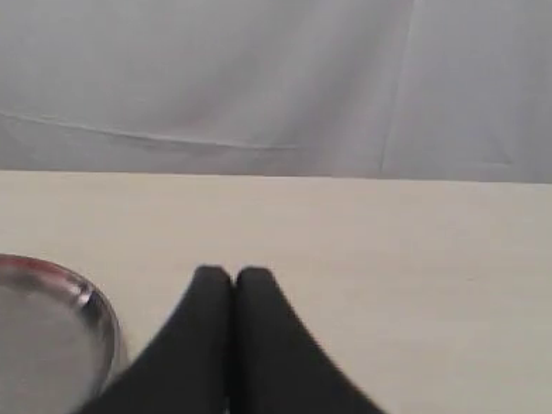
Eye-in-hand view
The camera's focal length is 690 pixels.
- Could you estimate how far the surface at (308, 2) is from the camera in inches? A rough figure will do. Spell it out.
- thirty-four inches
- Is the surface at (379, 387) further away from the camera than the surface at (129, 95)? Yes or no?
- no
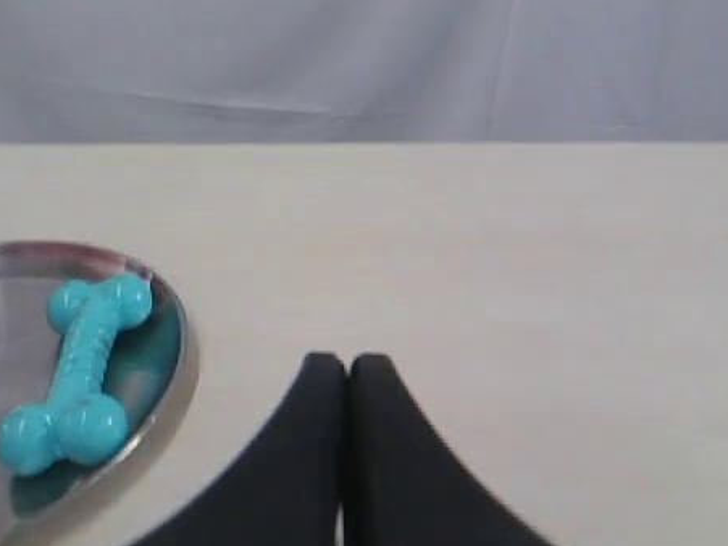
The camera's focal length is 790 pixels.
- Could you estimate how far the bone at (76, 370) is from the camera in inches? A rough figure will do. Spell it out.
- sixteen inches
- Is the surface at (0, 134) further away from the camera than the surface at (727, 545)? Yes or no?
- yes
